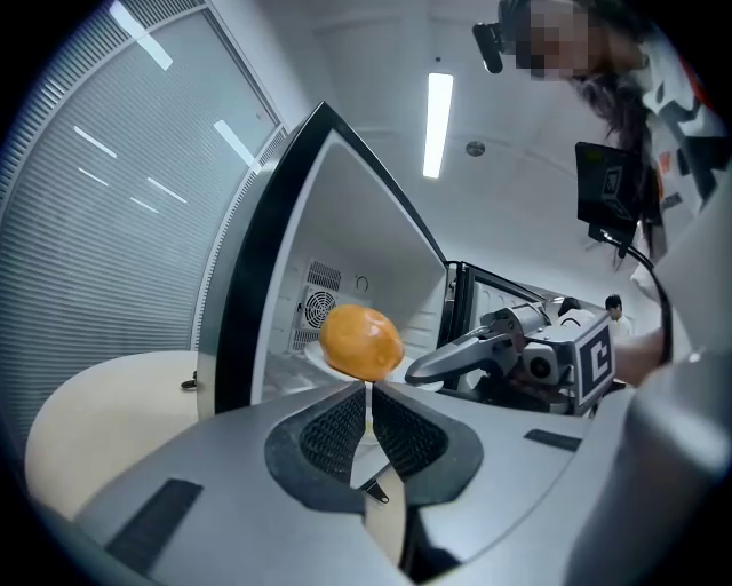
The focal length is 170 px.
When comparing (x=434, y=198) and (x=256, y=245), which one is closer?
(x=256, y=245)

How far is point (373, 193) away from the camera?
0.181 metres

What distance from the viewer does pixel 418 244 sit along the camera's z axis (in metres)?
0.284

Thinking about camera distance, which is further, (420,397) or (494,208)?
(494,208)

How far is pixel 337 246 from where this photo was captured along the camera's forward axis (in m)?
0.339

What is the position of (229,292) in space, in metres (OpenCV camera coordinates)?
(-0.073, -0.001, 0.077)

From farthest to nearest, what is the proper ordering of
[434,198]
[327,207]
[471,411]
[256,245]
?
[434,198]
[327,207]
[256,245]
[471,411]

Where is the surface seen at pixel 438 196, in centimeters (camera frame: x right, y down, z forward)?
(121.3, -167.7, 261.0)

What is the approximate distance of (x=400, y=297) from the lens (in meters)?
0.439

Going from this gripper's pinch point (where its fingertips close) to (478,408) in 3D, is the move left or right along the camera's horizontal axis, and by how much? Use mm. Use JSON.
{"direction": "right", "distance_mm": 42}

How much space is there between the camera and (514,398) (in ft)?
0.385

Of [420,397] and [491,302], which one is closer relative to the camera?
[420,397]

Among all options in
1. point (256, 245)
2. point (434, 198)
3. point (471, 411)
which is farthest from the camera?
point (434, 198)

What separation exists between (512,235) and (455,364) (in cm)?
346.8

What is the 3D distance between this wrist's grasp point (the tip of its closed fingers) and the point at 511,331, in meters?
0.132

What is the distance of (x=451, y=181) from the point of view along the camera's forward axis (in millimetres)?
2439

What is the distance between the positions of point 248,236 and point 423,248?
0.275m

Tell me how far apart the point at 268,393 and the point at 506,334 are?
9.18 inches

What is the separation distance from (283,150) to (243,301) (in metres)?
0.105

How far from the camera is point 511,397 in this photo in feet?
0.392

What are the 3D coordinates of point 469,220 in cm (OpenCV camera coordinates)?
(171.1, -124.3, 253.7)

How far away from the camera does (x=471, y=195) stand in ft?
8.148

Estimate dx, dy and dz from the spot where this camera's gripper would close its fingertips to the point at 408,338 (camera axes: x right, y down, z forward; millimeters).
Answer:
(91, 54, 295)

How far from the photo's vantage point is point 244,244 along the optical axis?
0.081 m

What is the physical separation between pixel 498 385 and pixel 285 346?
13.23 inches

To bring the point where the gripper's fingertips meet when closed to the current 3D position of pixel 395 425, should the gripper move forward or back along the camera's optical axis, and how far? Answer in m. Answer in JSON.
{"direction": "back", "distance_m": 0.031}

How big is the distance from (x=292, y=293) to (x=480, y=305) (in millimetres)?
421
